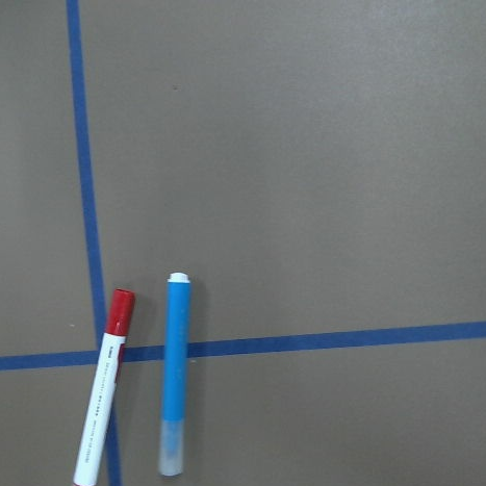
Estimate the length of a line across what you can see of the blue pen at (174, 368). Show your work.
True size ≈ 13.4 cm
Edges: (170, 475), (179, 272)
Apparent size = sqrt((179 - 170)^2 + (475 - 272)^2) = 203 px
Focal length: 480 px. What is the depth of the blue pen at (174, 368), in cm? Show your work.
Distance from the camera = focal length * true size / apparent size = 480 * 13.4 / 203 = 31.7 cm
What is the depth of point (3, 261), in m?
0.366
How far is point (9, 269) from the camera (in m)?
0.364
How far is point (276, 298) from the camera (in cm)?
32.1
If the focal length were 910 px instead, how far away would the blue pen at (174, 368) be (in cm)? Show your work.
Distance from the camera = focal length * true size / apparent size = 910 * 13.4 / 203 = 60.1 cm
